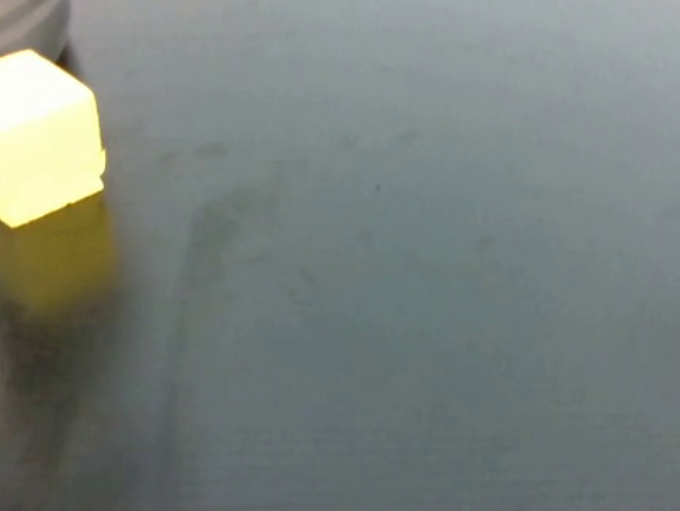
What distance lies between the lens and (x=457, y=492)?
0.754 feet

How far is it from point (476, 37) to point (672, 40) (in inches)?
3.39

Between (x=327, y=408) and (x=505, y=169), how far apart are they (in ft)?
0.41

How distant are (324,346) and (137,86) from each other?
0.465 feet

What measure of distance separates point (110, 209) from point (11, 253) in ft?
0.11

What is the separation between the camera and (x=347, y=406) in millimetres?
248

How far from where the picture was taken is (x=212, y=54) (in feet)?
1.23

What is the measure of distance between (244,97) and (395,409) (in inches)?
5.98

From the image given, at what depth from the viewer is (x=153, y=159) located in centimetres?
32.3

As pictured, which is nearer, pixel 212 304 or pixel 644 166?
pixel 212 304

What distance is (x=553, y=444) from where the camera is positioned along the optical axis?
0.797 ft

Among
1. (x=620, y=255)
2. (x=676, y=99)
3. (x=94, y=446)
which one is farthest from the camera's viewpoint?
(x=676, y=99)

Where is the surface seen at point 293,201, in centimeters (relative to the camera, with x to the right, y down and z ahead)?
(-1.5, -1.7, 31.1)

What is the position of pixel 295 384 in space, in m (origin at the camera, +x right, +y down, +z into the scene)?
(-0.012, 0.034, 0.253)

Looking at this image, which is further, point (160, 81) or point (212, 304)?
point (160, 81)

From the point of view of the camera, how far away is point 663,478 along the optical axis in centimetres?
23.7

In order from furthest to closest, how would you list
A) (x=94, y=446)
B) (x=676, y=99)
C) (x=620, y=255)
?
(x=676, y=99), (x=620, y=255), (x=94, y=446)

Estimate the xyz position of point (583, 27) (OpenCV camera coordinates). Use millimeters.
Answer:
(104, -97, 419)

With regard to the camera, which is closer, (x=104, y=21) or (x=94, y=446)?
(x=94, y=446)

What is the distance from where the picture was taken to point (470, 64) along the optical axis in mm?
387

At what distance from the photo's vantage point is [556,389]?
10.14 inches

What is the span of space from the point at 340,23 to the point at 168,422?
21.7 centimetres

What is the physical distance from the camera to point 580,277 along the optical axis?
0.962 ft
